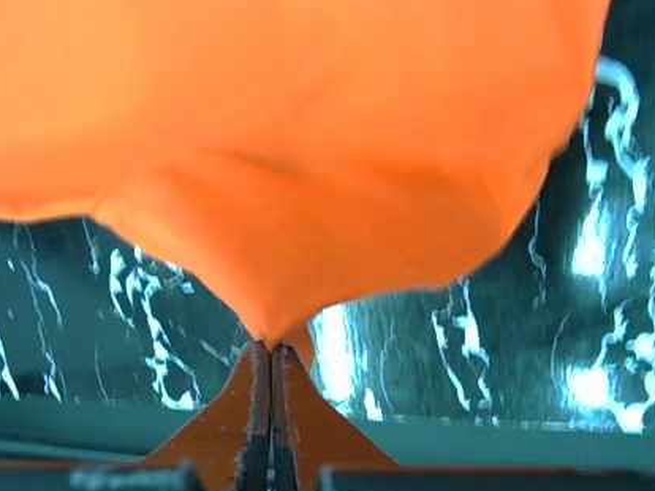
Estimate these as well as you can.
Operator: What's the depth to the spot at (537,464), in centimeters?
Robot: 26.3
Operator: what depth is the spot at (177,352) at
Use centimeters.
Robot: 31.6
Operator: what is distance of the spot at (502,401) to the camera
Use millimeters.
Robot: 265
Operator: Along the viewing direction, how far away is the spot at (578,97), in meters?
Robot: 0.237
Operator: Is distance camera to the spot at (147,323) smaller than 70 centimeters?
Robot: yes
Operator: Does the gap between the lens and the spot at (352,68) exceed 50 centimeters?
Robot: no
